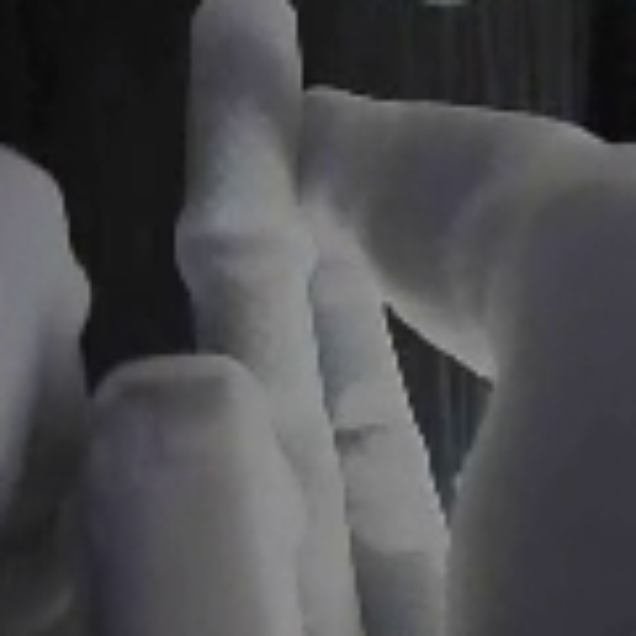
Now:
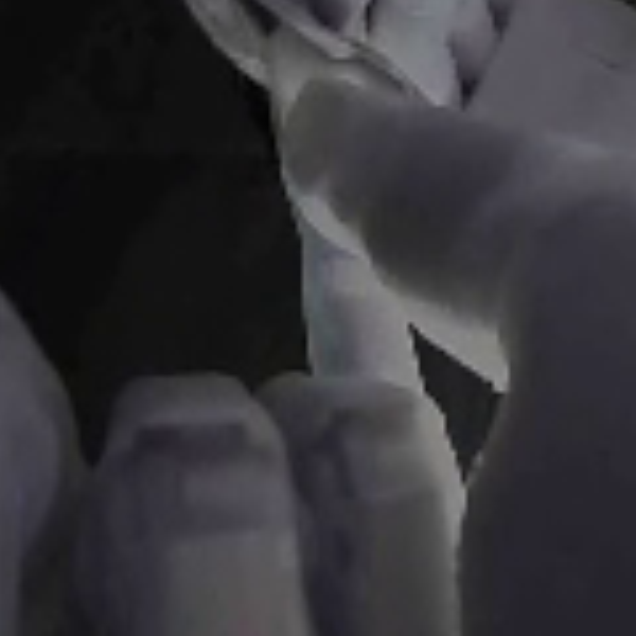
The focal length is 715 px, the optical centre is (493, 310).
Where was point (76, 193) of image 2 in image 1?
[11, 36]
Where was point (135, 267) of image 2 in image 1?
[80, 91]
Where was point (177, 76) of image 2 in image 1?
out of view
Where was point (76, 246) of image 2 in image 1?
[20, 87]
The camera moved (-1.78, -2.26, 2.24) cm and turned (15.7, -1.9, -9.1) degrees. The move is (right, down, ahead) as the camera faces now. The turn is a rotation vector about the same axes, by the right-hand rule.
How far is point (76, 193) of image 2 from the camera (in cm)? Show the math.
In image 1: (11, 36)
Lens distortion: too large to triangulate
Estimated depth ≈ 57.4 cm
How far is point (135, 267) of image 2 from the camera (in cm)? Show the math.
In image 1: (80, 91)
Lens distortion: too large to triangulate
Estimated depth ≈ 65.2 cm
